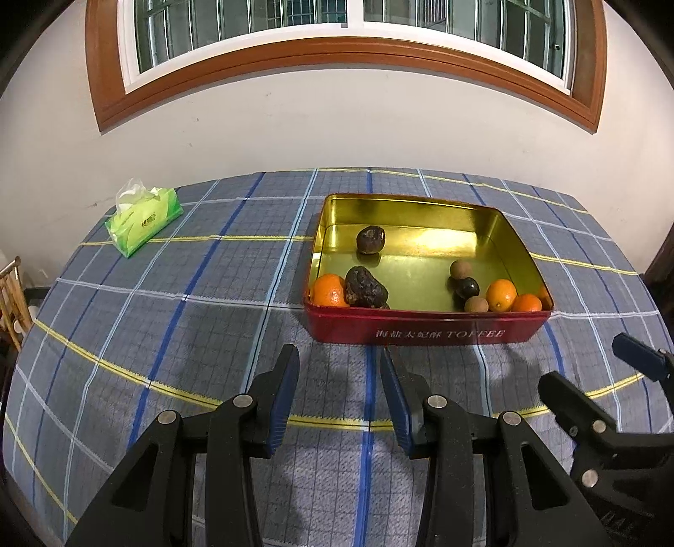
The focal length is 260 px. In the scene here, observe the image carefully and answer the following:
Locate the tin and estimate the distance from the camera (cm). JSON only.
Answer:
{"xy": [426, 330], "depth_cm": 20.1}

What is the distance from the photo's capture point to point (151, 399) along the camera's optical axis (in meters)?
0.18

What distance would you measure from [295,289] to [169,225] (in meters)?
0.29

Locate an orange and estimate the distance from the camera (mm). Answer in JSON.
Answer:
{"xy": [329, 290], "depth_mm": 216}

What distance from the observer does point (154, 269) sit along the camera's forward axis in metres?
0.30

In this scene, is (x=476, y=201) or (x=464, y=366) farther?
(x=476, y=201)

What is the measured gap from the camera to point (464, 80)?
1.344 ft

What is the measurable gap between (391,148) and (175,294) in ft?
1.82

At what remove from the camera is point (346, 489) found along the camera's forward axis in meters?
0.14

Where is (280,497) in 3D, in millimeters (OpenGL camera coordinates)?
(-42, -153, -136)

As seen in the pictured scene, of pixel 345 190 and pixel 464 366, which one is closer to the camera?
pixel 464 366

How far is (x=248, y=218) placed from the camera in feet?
1.20

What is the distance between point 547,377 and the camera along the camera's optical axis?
0.09 meters

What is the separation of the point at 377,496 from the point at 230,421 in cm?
14.2

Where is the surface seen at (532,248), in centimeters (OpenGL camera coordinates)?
(29.9, 5.6, -31.4)

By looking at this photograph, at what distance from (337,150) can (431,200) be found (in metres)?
0.36

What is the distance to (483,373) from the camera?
7.66 inches

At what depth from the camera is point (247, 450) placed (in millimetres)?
62

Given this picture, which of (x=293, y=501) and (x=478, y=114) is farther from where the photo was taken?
(x=478, y=114)

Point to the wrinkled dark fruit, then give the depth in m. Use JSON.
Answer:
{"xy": [365, 287], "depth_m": 0.200}
